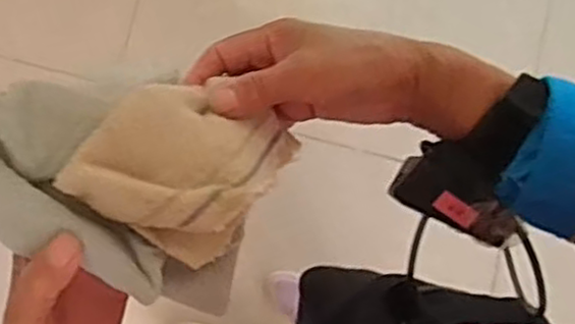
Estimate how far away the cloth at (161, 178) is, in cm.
39.5
